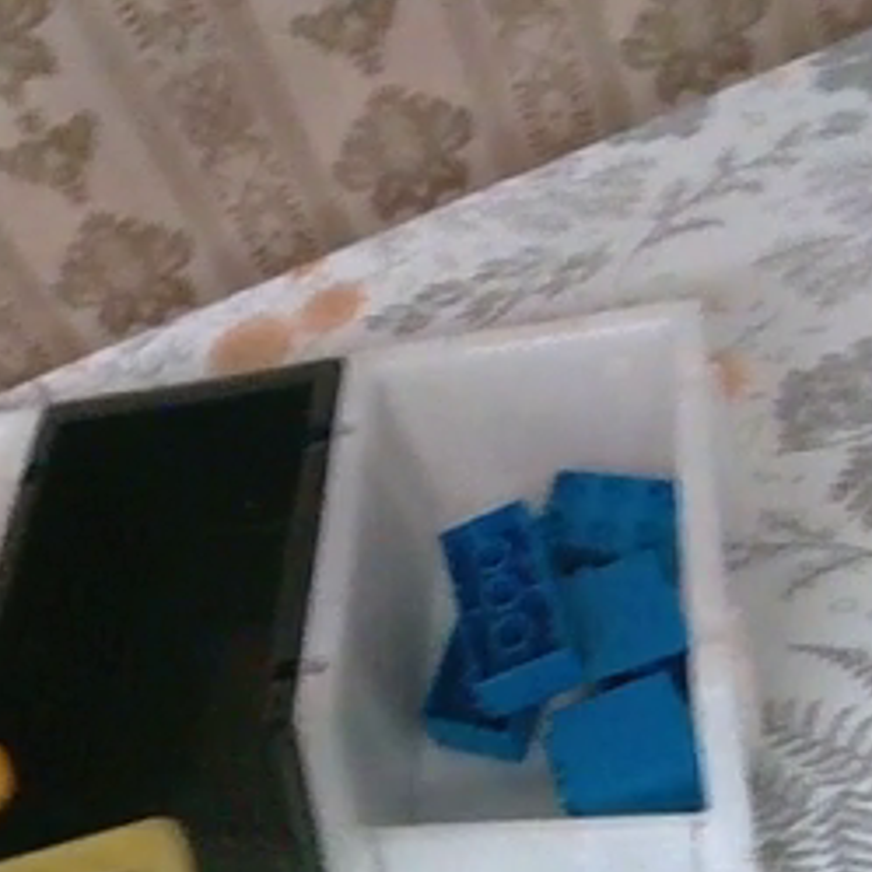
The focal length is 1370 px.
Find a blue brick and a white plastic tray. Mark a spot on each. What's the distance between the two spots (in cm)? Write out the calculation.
Blue brick: pixel (523, 660), depth ≈ 41.3 cm
White plastic tray: pixel (460, 425), depth ≈ 47.7 cm
Gap in the image plane ≈ 7.4 cm
Depth gap = 47.7 - 41.3 = 6.4 cm
Distance = √(gap in the image plane² + depth gap²) = √(7.4² + 6.4²) = 9.8 cm
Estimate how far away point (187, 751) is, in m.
0.484
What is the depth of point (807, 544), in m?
0.458
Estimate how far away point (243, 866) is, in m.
0.408
